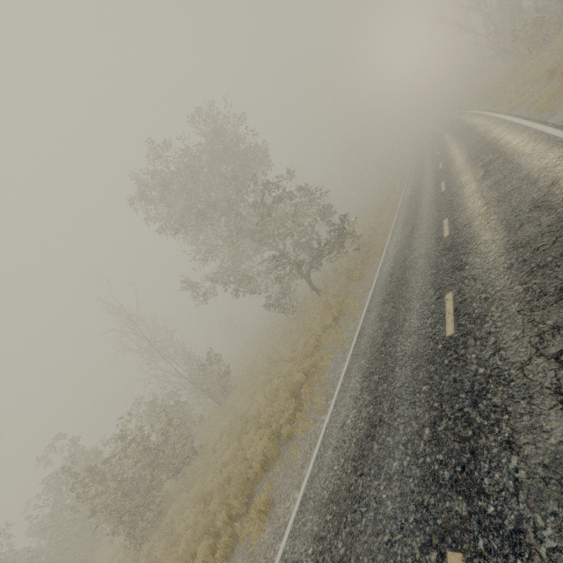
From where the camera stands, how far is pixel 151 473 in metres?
13.0

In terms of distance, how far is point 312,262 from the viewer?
59.3 feet

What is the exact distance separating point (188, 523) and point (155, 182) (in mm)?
15839

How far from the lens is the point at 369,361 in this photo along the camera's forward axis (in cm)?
756

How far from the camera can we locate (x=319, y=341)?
13.2 m

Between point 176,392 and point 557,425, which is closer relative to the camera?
point 557,425

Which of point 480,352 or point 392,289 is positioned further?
point 392,289

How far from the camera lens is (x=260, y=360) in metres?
21.2

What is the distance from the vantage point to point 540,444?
3049mm

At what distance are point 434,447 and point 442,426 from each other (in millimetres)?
338

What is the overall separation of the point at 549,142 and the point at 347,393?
31.3ft

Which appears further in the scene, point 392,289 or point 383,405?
point 392,289

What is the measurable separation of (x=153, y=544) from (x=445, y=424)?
13917 millimetres

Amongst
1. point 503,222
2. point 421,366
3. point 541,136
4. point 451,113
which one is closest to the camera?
point 421,366

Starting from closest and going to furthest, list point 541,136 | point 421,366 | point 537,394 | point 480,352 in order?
1. point 537,394
2. point 480,352
3. point 421,366
4. point 541,136

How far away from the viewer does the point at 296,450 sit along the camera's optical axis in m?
7.72

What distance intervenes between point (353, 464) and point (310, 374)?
5825 millimetres

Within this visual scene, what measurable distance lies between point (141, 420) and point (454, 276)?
2284cm

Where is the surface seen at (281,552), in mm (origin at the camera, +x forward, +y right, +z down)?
(5207, -8, 5004)

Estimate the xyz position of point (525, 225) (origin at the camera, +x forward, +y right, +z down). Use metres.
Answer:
(6.20, 5.37, -1.23)

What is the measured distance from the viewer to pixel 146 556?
11.0 meters
